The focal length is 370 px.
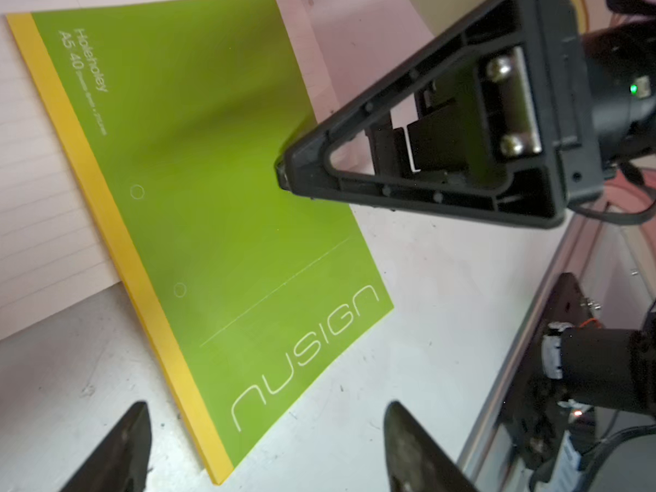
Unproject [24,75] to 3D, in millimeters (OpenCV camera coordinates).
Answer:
(-132, -70, 135)

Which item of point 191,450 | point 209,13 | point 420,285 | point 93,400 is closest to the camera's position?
point 93,400

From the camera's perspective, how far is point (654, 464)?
522mm

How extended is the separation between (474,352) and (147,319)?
264 mm

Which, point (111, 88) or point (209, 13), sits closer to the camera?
point (111, 88)

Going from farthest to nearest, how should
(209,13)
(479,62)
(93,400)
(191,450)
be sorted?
(209,13) > (191,450) > (93,400) > (479,62)

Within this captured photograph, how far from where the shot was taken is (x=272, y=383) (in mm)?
197

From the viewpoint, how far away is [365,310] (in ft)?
0.81

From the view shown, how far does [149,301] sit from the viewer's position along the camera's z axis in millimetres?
158

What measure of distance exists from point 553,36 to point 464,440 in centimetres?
27.0

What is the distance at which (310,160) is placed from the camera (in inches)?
4.88

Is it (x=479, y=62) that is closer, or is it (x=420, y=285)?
(x=479, y=62)

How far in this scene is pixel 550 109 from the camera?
119mm

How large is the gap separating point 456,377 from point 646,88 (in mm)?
211

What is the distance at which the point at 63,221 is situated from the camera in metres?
0.14

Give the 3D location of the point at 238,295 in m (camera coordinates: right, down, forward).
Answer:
(-0.047, 0.024, 0.188)

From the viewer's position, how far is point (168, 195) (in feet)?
0.55

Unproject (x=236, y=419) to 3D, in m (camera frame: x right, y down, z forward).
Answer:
(-0.046, 0.079, 0.181)

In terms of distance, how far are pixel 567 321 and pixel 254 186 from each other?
365 mm

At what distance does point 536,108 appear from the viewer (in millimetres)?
118

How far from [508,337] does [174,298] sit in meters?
0.31

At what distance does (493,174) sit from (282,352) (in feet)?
0.43

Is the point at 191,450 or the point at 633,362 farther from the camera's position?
the point at 633,362
